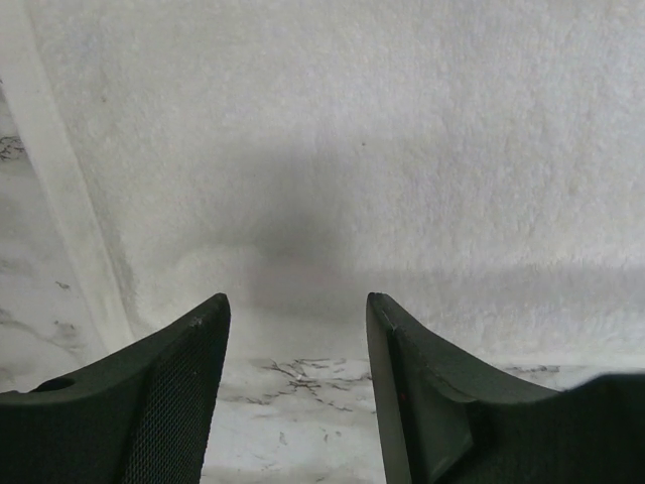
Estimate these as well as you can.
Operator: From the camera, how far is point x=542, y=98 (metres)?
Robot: Roughly 0.147 m
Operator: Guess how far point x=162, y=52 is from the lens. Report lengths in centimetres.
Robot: Roughly 14.8 cm
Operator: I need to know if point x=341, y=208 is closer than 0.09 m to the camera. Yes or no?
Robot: No
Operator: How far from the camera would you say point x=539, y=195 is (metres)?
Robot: Roughly 0.161 m
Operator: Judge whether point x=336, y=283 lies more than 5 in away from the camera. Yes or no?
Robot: Yes
